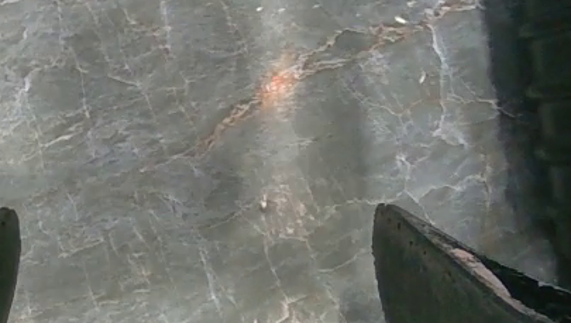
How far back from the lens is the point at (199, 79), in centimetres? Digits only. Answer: 19.4
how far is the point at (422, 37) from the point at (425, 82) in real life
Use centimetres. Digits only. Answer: 1.6
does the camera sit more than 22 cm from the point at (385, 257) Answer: No
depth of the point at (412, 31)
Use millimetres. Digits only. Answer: 221
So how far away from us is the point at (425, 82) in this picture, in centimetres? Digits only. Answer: 22.3
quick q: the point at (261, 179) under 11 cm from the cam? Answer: No
